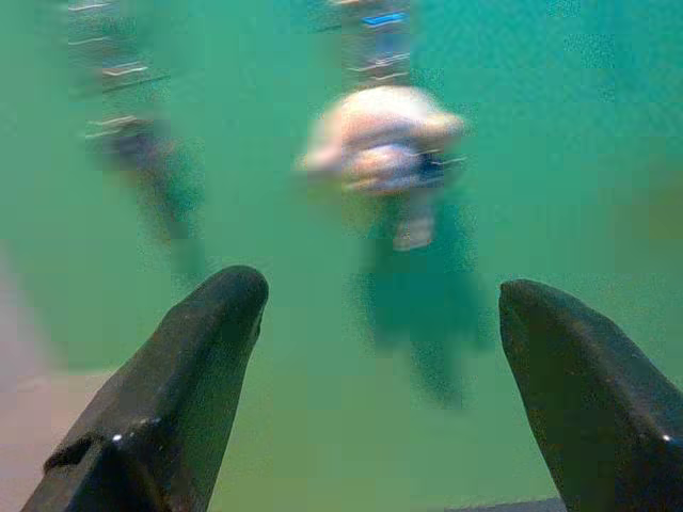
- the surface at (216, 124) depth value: 16.5 centimetres
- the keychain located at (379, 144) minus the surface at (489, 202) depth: -2.9 centimetres
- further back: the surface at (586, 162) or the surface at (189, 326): the surface at (586, 162)
